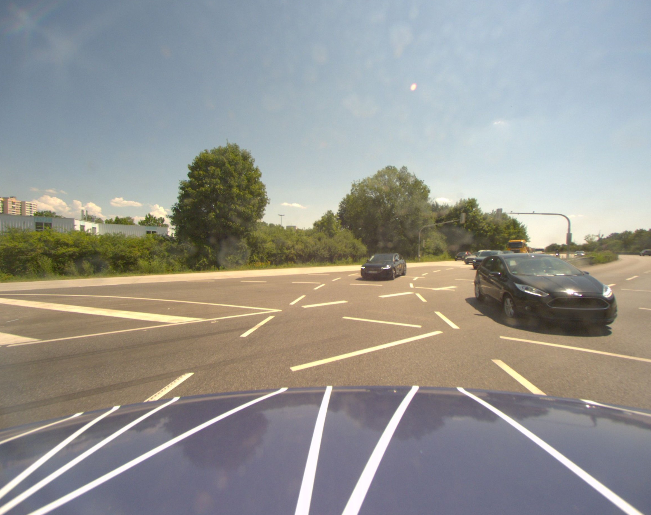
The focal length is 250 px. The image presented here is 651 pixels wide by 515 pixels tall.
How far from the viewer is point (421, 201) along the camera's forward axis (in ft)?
133

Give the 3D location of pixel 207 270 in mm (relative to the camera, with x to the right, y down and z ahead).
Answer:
(-11300, 1226, 24581)

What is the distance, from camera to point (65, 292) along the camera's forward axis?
1134cm

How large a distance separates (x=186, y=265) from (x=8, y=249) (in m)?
11.3

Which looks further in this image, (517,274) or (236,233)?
(236,233)

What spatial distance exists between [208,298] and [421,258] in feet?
115

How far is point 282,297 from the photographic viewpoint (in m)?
9.61

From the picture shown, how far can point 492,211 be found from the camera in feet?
199

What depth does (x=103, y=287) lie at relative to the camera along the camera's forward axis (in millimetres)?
12825

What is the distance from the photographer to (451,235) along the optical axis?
173 feet

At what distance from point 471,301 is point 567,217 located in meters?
26.8

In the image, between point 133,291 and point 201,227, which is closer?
point 133,291

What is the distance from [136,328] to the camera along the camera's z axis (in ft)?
20.1

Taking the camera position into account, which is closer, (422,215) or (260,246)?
(260,246)

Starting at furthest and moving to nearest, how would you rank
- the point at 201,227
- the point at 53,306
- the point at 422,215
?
the point at 422,215 > the point at 201,227 > the point at 53,306

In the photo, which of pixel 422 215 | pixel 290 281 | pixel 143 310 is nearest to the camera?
pixel 143 310

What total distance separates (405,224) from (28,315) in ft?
120

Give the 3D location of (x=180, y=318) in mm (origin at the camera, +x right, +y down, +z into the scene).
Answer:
(-3883, 1642, 6888)

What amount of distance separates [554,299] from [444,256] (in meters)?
43.9

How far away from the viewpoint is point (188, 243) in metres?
24.7

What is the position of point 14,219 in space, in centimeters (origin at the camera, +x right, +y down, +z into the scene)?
(-4847, -587, 4063)

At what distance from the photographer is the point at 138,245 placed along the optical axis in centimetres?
2285

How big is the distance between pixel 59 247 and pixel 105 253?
2907 millimetres
